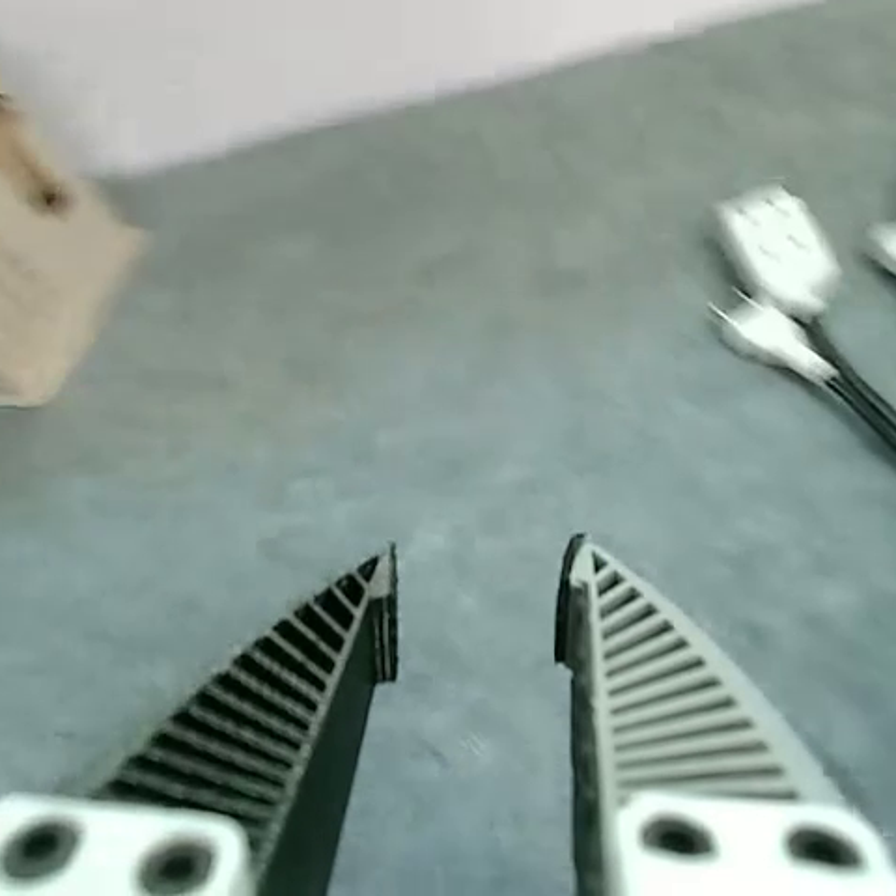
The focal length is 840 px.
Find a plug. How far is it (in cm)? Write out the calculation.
Location: (777, 247)
Edges: (740, 275), (820, 230)
Size in pixels = √((820 - 740)² + (275 - 230)²) = 92 px
True size ≈ 3.6 cm
Depth = focal length · true size / size in pixels = 840 · 3.6 / 92 = 32.9 cm
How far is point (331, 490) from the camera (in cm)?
37.1
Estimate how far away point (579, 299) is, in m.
0.375
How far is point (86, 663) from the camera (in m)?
0.370
